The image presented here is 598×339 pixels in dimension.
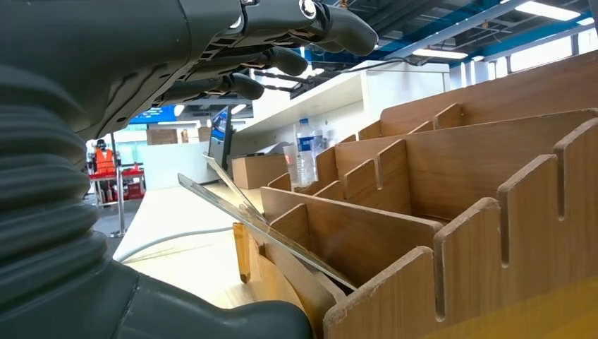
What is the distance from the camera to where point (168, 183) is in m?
1.47

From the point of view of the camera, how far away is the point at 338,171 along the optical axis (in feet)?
0.87

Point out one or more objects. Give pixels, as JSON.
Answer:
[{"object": "slotted dividers", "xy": [395, 212]}]
